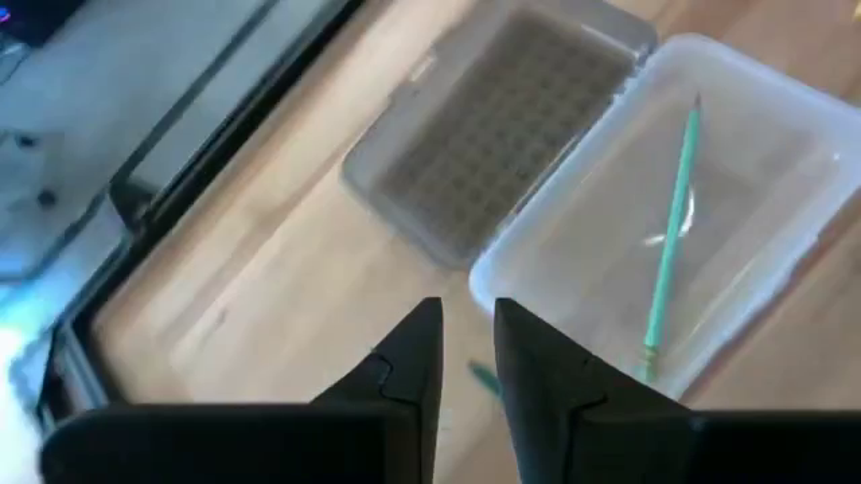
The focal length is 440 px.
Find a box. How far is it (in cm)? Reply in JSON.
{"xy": [754, 121], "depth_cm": 28.1}
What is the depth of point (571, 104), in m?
0.324
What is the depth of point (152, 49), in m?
1.843
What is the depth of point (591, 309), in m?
0.285
